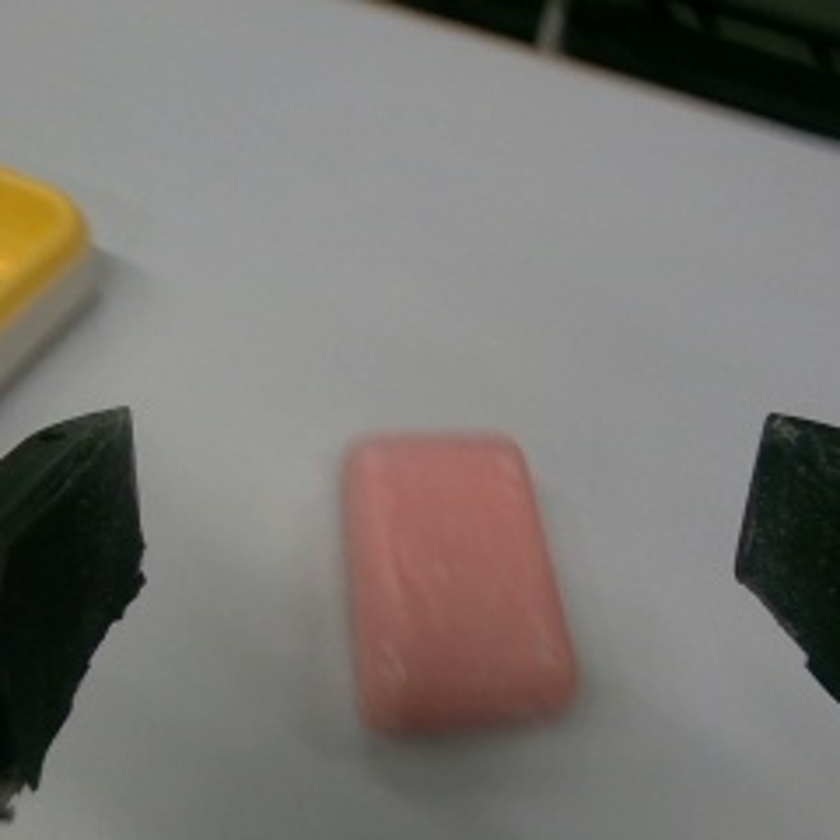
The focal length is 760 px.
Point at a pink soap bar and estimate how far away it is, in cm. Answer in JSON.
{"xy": [463, 656], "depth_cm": 17.5}
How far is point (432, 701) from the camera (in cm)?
17.3
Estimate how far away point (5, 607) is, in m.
0.07
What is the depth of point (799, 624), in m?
0.08
